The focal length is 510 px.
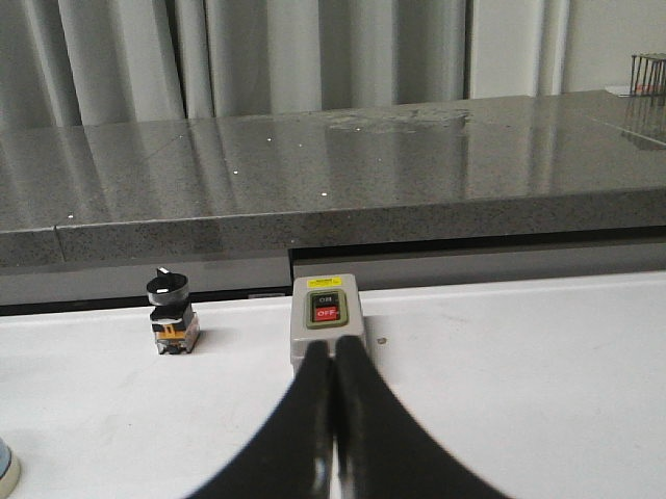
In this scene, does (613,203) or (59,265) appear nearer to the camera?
(613,203)

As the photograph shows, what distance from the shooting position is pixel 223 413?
38.4 centimetres

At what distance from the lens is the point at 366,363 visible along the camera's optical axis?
9.9cm

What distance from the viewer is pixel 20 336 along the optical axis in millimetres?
506

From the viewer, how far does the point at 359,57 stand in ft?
3.661

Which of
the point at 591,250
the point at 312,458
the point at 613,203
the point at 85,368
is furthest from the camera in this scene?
the point at 591,250

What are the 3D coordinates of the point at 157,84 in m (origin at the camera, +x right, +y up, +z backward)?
(-0.350, 0.311, -1.049)

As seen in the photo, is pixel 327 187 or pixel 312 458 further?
pixel 327 187

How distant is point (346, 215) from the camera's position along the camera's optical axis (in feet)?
1.630

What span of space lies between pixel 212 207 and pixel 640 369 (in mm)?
404

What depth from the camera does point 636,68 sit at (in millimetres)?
1014

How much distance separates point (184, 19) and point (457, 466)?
1083 mm

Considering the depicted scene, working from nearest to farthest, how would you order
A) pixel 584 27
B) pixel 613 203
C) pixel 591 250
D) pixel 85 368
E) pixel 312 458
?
1. pixel 312 458
2. pixel 85 368
3. pixel 613 203
4. pixel 591 250
5. pixel 584 27

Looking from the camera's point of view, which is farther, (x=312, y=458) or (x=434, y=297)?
(x=434, y=297)

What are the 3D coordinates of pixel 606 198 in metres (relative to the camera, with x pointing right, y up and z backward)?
(0.261, 0.037, -0.489)

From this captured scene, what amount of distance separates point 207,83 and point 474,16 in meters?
0.553

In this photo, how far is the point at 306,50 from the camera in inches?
41.85

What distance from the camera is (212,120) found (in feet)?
3.460

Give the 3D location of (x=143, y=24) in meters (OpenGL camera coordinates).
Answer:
(-0.363, 0.414, -1.005)

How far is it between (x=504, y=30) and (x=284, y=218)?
768 millimetres

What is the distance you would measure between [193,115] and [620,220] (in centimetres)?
84.6

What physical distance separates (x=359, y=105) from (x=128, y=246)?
2.506 feet

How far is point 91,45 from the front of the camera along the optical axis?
103.7 centimetres
